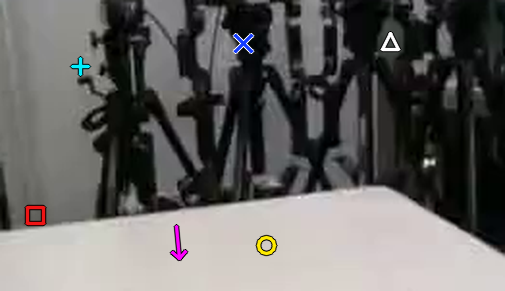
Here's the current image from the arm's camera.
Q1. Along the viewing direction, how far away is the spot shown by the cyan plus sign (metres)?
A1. 1.6 m

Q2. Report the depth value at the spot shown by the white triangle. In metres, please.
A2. 1.4 m

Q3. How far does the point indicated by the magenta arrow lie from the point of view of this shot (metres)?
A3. 0.6 m

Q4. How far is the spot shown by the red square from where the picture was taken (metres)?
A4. 1.6 m

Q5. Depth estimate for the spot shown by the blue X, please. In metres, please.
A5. 1.3 m

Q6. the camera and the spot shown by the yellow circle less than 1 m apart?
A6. yes

